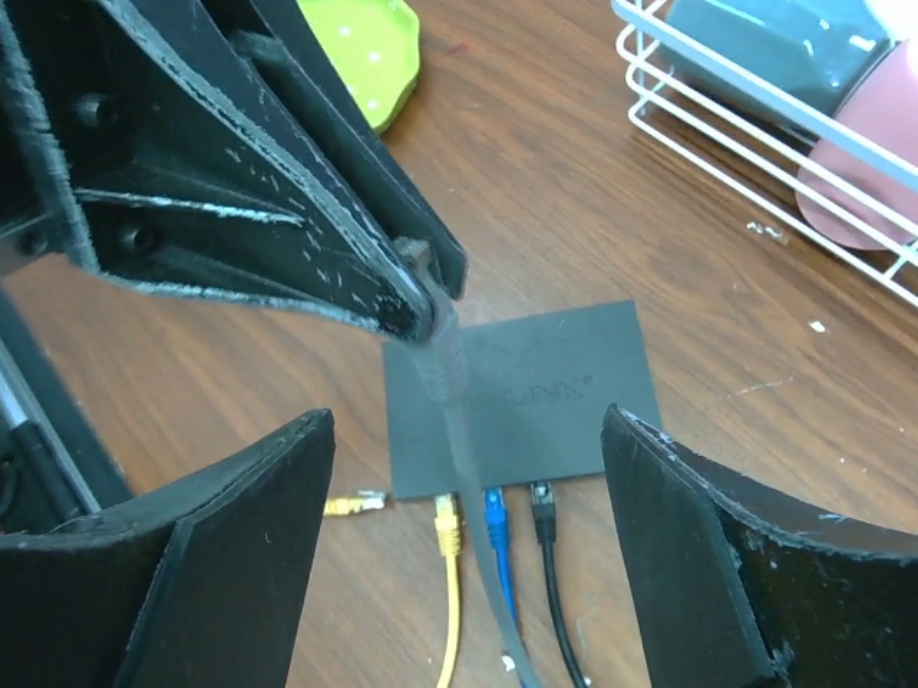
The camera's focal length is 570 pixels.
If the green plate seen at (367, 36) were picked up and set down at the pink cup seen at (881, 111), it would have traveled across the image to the right.
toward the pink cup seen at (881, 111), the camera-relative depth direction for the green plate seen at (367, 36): closer
